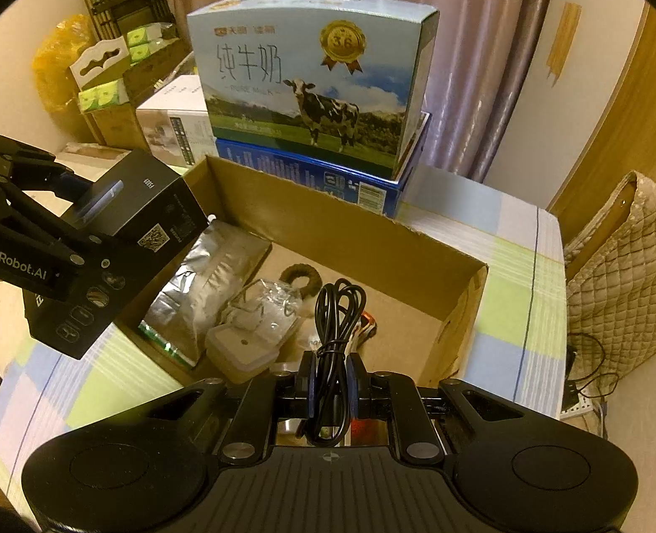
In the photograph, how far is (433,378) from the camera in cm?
25.3

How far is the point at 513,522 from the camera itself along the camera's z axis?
0.101ft

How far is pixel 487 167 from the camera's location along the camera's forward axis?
1.28 metres

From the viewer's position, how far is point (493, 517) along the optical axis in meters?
0.03

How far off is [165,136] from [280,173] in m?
0.24

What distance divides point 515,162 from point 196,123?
35.43 inches

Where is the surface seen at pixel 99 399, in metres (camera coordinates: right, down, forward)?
(-0.297, 0.166, 0.300)

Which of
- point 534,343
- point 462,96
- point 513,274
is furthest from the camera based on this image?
point 462,96

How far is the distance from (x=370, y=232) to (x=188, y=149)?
0.37 meters

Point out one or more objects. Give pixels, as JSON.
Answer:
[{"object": "carton", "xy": [457, 297]}]

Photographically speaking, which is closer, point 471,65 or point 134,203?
point 134,203

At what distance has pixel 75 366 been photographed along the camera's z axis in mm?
321

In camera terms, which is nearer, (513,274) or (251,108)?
(251,108)

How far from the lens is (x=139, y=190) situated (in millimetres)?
152

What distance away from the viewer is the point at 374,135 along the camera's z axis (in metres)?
0.33

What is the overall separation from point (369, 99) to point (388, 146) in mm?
60

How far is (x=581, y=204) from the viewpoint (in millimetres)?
420

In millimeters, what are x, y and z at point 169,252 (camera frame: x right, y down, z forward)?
(-93, -9, 169)
